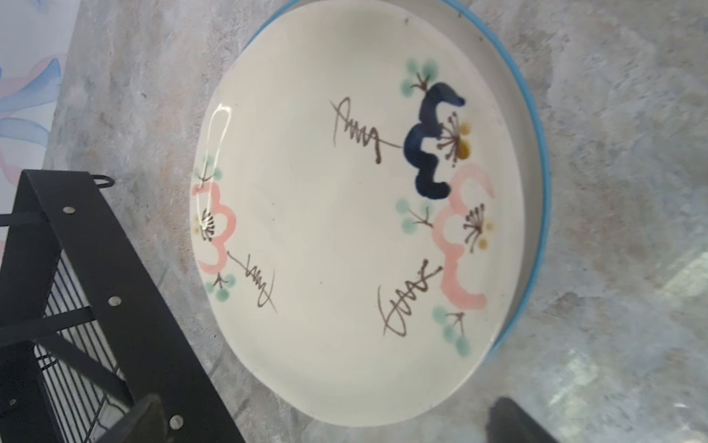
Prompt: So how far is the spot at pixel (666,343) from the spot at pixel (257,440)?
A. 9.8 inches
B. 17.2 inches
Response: A. 9.8 inches

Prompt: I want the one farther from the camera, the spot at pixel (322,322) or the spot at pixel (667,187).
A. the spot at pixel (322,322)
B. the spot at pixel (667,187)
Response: A. the spot at pixel (322,322)

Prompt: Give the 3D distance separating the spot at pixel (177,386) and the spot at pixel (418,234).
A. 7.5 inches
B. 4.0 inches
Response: A. 7.5 inches

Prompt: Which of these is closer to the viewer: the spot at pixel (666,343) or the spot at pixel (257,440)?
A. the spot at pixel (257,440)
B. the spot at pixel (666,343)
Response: B. the spot at pixel (666,343)

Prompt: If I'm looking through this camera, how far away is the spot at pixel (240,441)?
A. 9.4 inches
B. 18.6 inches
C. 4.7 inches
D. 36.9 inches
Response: A. 9.4 inches

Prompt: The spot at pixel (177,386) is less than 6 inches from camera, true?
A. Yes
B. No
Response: B. No

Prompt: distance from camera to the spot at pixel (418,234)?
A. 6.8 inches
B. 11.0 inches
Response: A. 6.8 inches

